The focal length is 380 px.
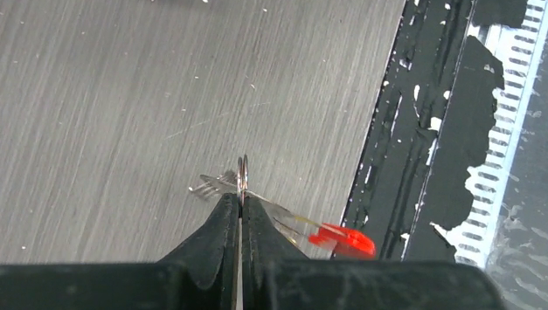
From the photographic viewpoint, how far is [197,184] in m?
0.36

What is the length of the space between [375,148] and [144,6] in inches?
10.61

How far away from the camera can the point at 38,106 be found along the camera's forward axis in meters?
0.37

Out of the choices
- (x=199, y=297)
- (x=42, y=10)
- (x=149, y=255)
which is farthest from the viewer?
(x=42, y=10)

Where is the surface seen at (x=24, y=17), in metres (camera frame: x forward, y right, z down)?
(0.379, -0.266, -0.147)

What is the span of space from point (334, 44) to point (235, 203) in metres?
0.28

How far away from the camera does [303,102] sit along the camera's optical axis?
0.36 m

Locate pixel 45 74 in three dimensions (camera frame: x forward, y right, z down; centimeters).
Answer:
(37.2, -23.7, -8.3)

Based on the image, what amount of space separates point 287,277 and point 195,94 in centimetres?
34.8

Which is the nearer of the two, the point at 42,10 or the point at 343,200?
the point at 343,200

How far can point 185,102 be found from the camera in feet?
1.20

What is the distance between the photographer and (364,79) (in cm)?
36.4

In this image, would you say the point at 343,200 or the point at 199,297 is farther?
the point at 343,200

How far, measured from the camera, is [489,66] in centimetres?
35.9

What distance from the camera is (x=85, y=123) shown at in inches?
14.38

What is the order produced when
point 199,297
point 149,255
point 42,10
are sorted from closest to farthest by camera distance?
point 199,297 < point 149,255 < point 42,10

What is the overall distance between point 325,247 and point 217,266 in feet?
0.93

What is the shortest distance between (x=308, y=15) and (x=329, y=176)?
15.9cm

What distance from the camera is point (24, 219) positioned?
356mm

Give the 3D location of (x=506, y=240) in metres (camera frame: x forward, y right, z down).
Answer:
(0.344, 0.202, 0.075)

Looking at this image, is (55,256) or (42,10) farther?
(42,10)

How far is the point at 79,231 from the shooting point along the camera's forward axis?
35.4 cm

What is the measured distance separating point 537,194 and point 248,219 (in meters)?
0.34
